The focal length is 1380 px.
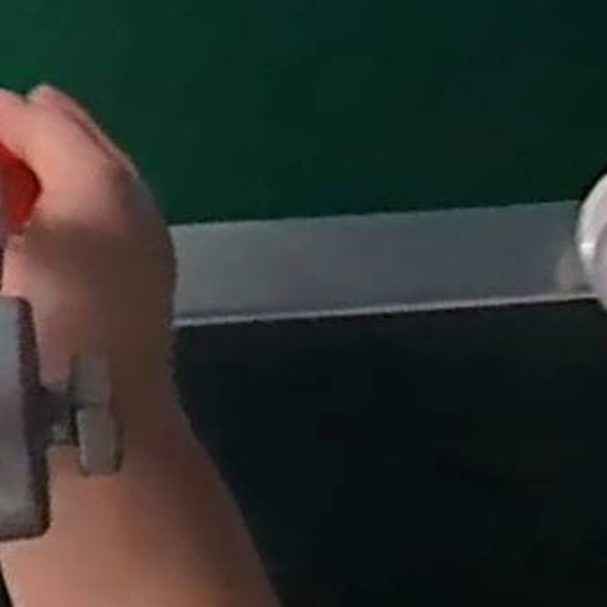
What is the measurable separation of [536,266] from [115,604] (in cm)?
23.1

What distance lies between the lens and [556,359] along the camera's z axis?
1.519ft

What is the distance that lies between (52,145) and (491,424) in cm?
21.6

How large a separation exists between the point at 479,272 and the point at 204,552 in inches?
8.34

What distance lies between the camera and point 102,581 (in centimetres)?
29.0

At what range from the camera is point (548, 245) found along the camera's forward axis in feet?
1.56

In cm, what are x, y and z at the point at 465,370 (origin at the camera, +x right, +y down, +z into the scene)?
(5.5, 2.3, 48.3)

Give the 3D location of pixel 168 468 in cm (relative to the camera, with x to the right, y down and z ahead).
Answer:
(-2.8, 3.4, 28.7)

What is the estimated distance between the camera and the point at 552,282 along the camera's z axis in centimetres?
47.1

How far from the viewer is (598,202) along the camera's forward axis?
18.67 inches

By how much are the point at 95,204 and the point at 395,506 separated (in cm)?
23.5

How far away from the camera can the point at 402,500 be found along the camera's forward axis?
496 millimetres

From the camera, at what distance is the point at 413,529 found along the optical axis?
0.49 metres

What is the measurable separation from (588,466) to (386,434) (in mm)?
78

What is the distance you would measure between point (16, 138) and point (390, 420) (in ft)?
0.71

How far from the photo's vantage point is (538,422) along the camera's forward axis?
0.46 m

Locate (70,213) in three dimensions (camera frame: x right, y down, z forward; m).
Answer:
(-0.051, -0.020, 0.298)

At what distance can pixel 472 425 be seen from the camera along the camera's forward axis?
481mm
